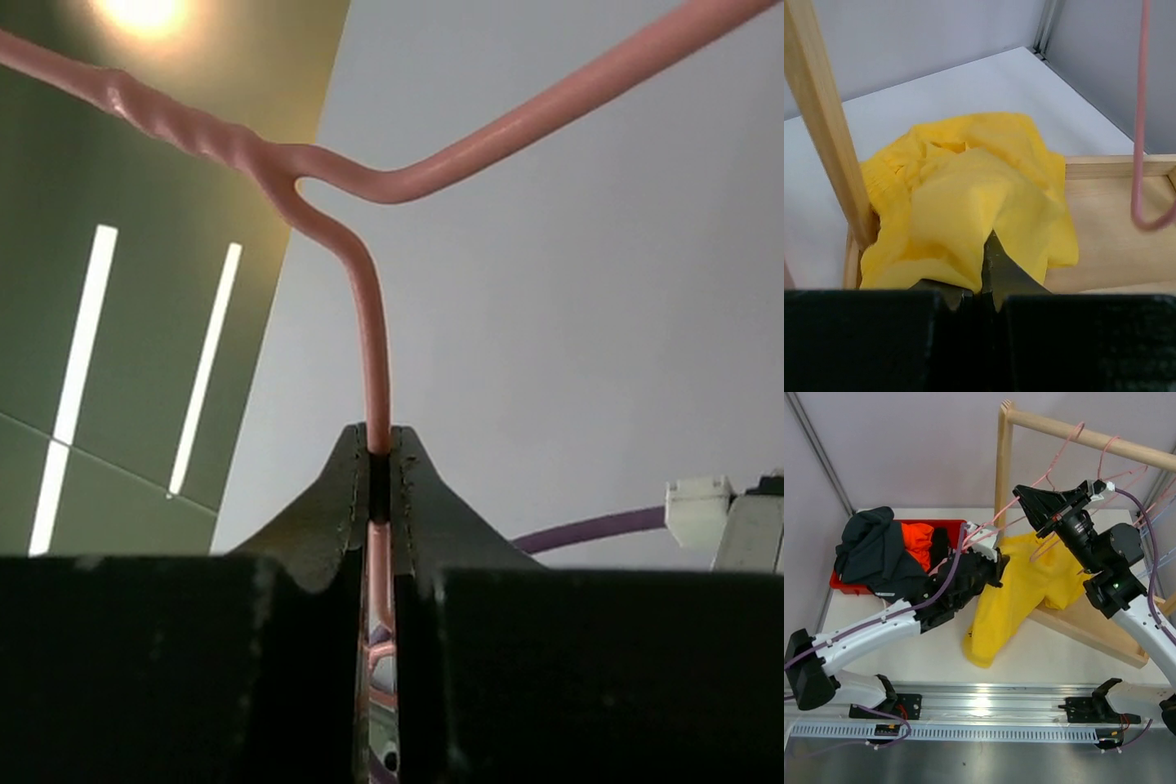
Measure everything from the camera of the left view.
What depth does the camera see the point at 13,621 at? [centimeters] Looks like 3.1 centimeters.
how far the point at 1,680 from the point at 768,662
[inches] ~1.4 inches
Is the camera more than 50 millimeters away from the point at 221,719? No
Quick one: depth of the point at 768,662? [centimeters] Looks like 3.0 centimeters.
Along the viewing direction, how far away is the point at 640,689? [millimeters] 29 millimeters.
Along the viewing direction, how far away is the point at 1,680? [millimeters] About 30 millimeters.
